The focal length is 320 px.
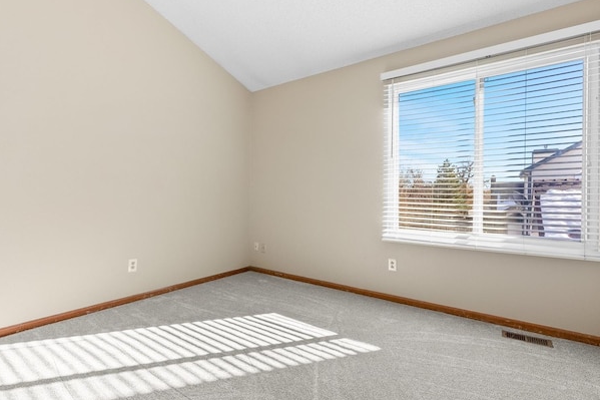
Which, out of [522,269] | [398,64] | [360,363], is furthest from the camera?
[398,64]

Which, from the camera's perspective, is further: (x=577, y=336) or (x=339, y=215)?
(x=339, y=215)

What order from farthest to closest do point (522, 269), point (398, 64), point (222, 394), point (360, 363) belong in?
point (398, 64), point (522, 269), point (360, 363), point (222, 394)

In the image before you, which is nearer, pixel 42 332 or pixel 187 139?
pixel 42 332

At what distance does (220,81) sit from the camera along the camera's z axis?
390 cm

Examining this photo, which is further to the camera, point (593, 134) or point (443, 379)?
point (593, 134)

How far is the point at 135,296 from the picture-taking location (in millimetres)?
3049

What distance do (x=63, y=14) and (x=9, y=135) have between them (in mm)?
1070

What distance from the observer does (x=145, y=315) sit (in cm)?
270

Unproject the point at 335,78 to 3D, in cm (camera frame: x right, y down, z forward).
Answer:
(38, -131, 352)

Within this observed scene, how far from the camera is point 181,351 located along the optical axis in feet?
6.86

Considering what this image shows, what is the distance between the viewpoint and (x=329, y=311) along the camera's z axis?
2870mm

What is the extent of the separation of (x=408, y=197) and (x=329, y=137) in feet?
3.53

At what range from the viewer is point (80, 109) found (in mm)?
2666

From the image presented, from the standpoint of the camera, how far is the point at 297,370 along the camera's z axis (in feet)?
6.22

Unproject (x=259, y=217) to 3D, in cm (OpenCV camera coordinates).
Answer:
(-52, 22, 423)

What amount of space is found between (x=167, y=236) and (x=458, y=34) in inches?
130

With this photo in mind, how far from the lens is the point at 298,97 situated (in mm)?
3825

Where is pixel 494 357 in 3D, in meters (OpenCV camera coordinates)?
(1.23, 1.00, 2.08)

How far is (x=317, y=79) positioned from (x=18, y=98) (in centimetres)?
268

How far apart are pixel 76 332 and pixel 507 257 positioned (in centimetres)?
330

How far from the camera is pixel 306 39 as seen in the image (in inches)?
124

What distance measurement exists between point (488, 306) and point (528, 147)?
1.29 m
